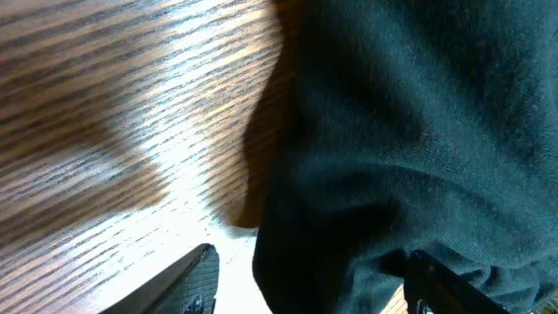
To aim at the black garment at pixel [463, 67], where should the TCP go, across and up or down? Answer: 4.7 centimeters right / 5.1 centimeters up
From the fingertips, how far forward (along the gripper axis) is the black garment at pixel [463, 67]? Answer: approx. 2.9 centimeters
